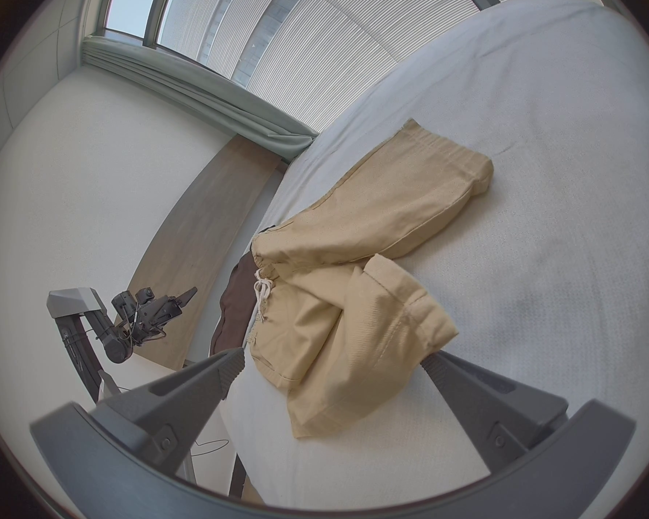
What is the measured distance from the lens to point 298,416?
0.549 feet

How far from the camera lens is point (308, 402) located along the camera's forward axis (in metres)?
0.170

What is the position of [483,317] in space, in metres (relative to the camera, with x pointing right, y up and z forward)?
(0.103, -0.038, 0.097)

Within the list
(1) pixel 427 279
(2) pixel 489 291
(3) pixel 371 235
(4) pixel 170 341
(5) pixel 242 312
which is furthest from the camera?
(4) pixel 170 341

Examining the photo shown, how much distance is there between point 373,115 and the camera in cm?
44.8

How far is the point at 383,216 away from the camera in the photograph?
6.87 inches

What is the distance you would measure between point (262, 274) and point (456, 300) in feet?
1.261

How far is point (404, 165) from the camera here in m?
0.233

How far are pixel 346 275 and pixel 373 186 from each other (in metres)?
0.158

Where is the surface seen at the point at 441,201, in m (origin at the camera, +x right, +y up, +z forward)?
(0.096, 0.048, 0.136)

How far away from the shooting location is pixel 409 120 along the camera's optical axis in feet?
0.834

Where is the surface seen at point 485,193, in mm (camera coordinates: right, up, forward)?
(137, 56, 124)

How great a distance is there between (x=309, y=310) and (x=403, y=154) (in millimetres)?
253

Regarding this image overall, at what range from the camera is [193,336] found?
768 millimetres

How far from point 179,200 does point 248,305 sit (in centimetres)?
86.3

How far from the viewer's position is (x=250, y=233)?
107.8cm

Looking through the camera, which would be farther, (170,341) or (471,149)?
(170,341)

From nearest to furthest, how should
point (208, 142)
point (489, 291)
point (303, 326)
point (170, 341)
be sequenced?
point (489, 291) → point (303, 326) → point (170, 341) → point (208, 142)

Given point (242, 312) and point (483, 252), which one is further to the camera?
point (242, 312)

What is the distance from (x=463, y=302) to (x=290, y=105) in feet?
4.591

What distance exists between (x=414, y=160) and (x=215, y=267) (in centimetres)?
99.5

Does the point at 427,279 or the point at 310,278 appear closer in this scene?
the point at 427,279

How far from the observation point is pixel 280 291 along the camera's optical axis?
36.4cm
